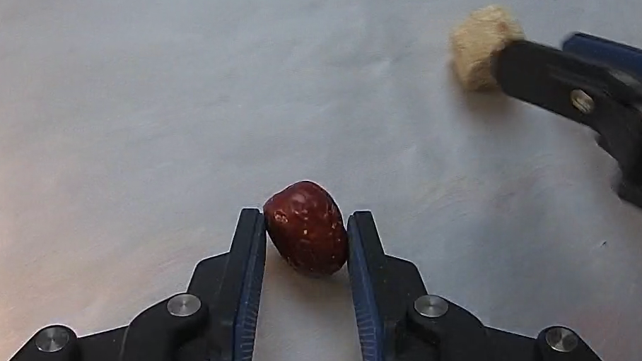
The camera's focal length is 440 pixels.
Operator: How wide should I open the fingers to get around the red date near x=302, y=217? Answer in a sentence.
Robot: In reality, the red date near x=302, y=217 is 2.0 centimetres wide.
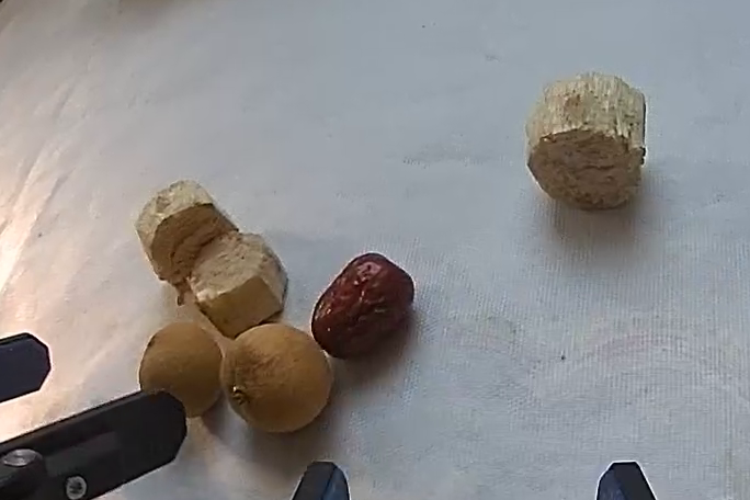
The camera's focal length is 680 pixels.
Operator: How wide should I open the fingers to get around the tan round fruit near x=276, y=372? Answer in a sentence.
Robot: In reality, the tan round fruit near x=276, y=372 is 2.6 centimetres wide.
